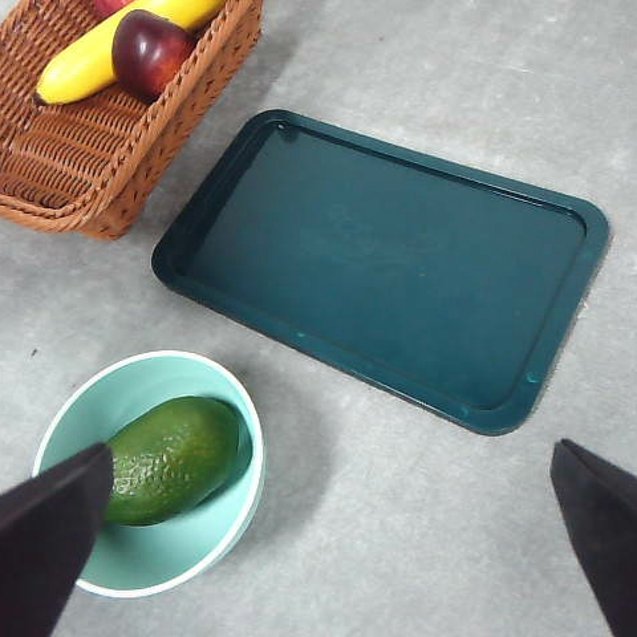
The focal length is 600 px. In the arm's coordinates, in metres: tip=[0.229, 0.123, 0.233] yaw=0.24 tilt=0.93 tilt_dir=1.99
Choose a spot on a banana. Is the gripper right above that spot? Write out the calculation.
Banana: pixel (84, 68)
Going straight down, the gripper lands at: (424, 589)
Gap right in the picture ≈ -0.222 m
Gap up in the picture ≈ 0.352 m
Picture right, in the arm's axes = (cos(yaw), sin(yaw)) = (cos(0.24), sin(0.24)) = (0.971, 0.238)
Picture up, in the arm's axes = (-sin(yaw), cos(yaw)) = (-0.238, 0.971)
Move = gap right × picture right + gap up × picture up = -0.222 × (0.971, 0.238) + 0.352 × (-0.238, 0.971) = (-0.299, 0.289) m
Target = tip + move = (0.229, 0.123) + (-0.299, 0.289) = (-0.070, 0.412) m
Length of the move = √((-0.299)² + 0.289²) = 0.416 m
Lined up (within 0.02 m)? 0.416 ≥ 0.02, so no
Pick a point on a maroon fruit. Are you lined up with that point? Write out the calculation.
Maroon fruit: pixel (150, 45)
Going straight down, the gripper lands at: (424, 589)
Gap right in the picture ≈ -0.159 m
Gap up in the picture ≈ 0.339 m
Picture right, in the arm's axes = (cos(yaw), sin(yaw)) = (cos(0.24), sin(0.24)) = (0.971, 0.238)
Picture up, in the arm's axes = (-sin(yaw), cos(yaw)) = (-0.238, 0.971)
Move = gap right × picture right + gap up × picture up = -0.159 × (0.971, 0.238) + 0.339 × (-0.238, 0.971) = (-0.235, 0.291) m
Target = tip + move = (0.229, 0.123) + (-0.235, 0.291) = (-0.006, 0.414) m
Length of the move = √((-0.235)² + 0.291²) = 0.374 m
Lined up (within 0.02 m)? 0.374 ≥ 0.02, so no
